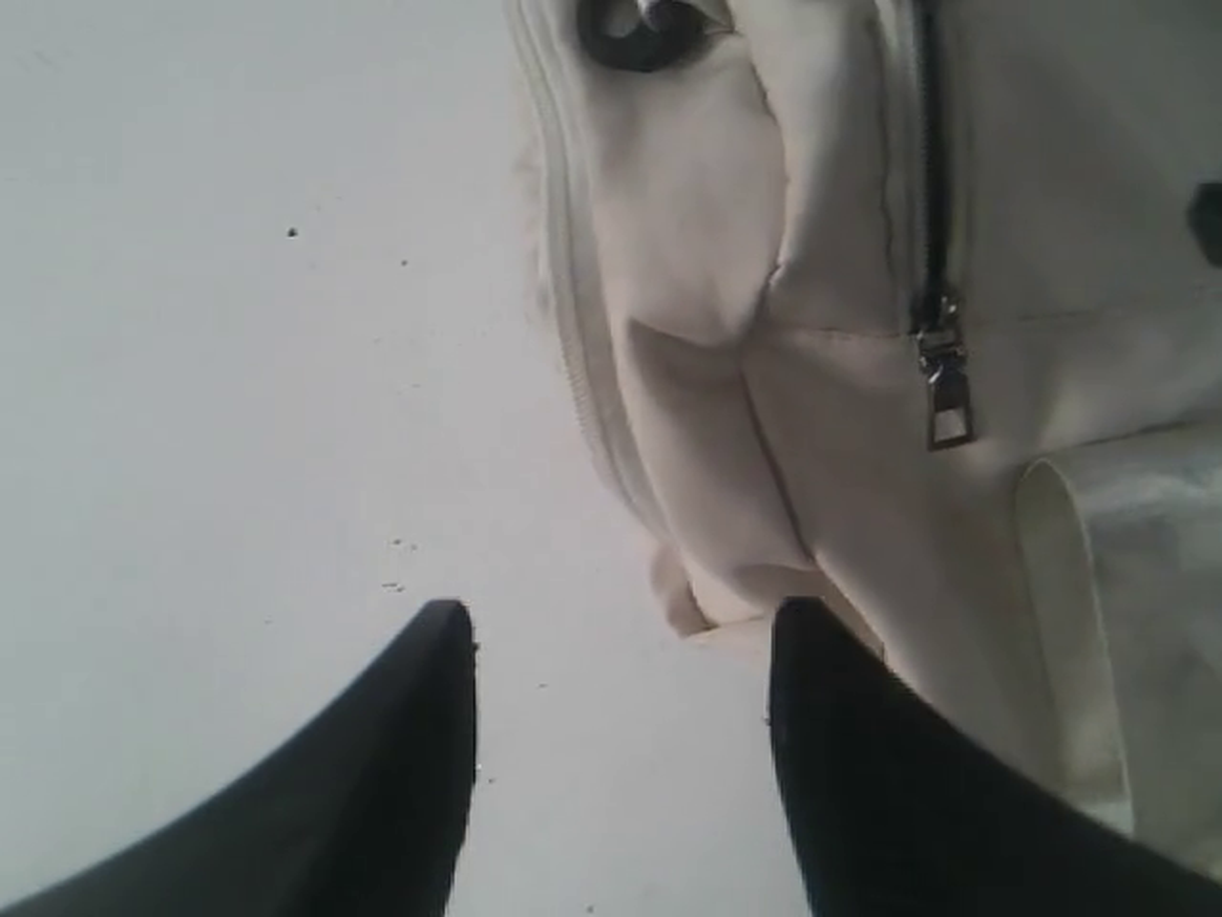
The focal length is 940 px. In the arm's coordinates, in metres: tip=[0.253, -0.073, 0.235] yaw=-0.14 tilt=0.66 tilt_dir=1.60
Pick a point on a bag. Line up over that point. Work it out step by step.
Bag: at (770, 268)
Going straight down, the gripper lands at: (697, 683)
Offset right in the picture ≈ 0.026 m
Offset up in the picture ≈ 0.099 m
Picture right, in the arm's axes = (cos(yaw), sin(yaw)) = (cos(-0.14), sin(-0.14)) = (0.990, -0.140)
Picture up, in the arm's axes = (-sin(yaw), cos(yaw)) = (0.140, 0.990)
Move = offset right · picture right + offset up · picture up = 0.026 · (0.990, -0.140) + 0.099 · (0.140, 0.990) = (0.040, 0.094) m
New position = tip + move = (0.253, -0.073) + (0.040, 0.094) = (0.293, 0.021) m
Distance to move = √(0.040² + 0.094²) = 0.102 m
Lined up before moving (within 0.02 m)? 0.102 ≥ 0.02, so no
